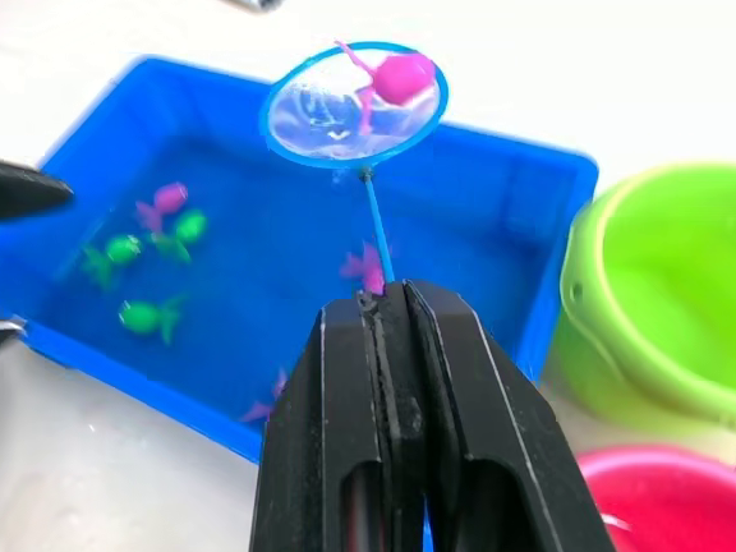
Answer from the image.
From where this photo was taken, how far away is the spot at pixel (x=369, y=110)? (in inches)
8
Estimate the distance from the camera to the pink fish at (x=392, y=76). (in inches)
8
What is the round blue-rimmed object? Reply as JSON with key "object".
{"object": "small scoop net"}
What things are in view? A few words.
Toy fish, scoop net, blue tub, green bucket, pink container, gripper
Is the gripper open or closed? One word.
Closed
